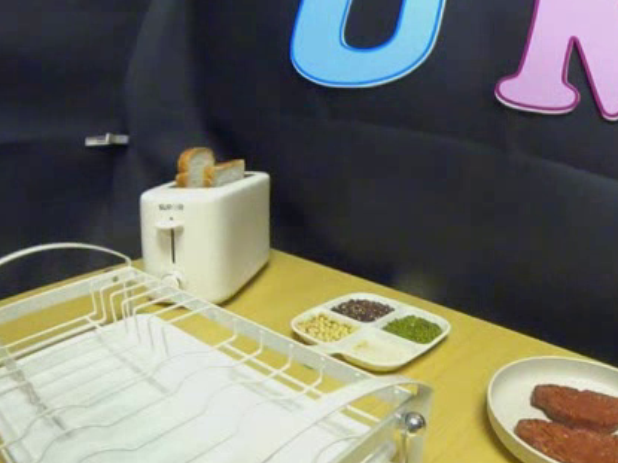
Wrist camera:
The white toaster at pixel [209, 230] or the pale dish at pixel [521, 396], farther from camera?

The white toaster.

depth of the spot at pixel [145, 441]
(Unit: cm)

Roughly 33.8 cm.

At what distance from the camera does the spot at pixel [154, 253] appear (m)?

Roughly 0.580 m.

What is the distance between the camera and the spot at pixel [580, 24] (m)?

Roughly 0.527 m.

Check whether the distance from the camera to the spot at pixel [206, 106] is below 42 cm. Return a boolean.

False

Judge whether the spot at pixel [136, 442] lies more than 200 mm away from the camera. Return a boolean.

True

